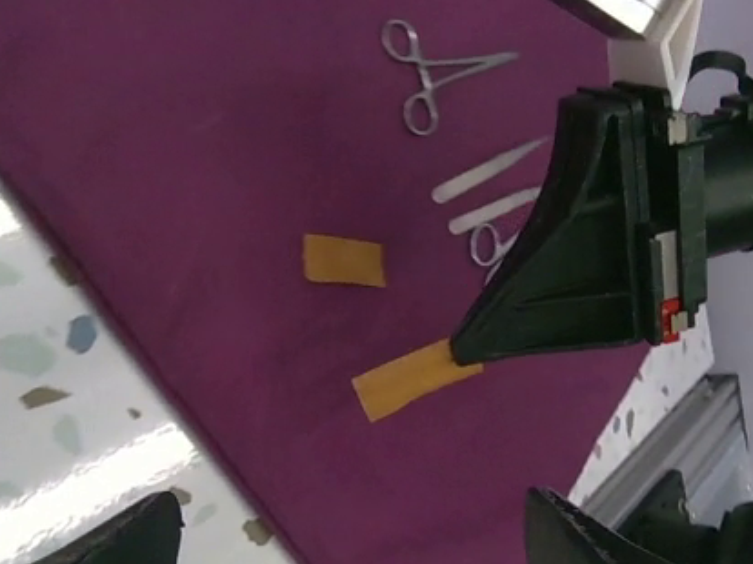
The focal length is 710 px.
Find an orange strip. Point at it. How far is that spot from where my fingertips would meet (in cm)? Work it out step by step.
Where the fingertips would meet: at (352, 498), depth: about 14.8 cm
Orange strip: at (426, 370), depth: about 32.0 cm
Forward = object depth - fingertip depth = 32.0 - 14.8 = 17.2 cm
Right of the fingertips: about 2.4 cm
Down from the fingertips: about -2.9 cm
Distance = sqrt(forward^2 + right^2 + down^2) = sqrt(17.2^2 + 2.4^2 + (-2.9)^2) = 17.6 cm
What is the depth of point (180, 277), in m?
0.317
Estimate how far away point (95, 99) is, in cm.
29.0
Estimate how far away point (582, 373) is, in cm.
57.1
